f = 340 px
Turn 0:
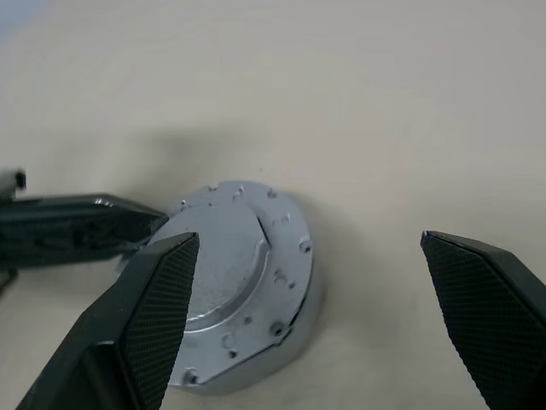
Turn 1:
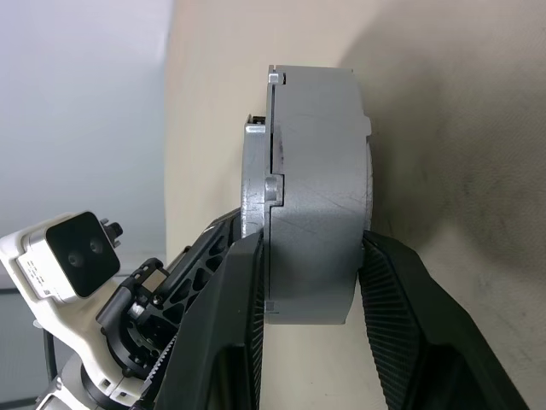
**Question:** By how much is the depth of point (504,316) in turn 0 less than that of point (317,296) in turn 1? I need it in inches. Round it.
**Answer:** 1 inch

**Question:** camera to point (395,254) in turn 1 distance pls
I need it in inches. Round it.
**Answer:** About 3 inches

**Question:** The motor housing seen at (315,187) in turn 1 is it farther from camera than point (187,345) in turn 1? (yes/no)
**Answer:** Yes

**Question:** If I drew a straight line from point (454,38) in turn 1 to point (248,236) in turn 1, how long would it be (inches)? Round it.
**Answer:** About 3 inches

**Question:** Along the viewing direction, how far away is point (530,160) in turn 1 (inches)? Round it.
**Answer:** About 3 inches

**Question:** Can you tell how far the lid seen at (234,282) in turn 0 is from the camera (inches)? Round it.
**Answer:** About 5 inches

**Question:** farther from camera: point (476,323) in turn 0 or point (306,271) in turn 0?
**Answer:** Point (306,271) in turn 0

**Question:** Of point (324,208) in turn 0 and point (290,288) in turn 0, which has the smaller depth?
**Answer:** Point (290,288) in turn 0

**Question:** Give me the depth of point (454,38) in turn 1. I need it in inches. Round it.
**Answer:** About 4 inches

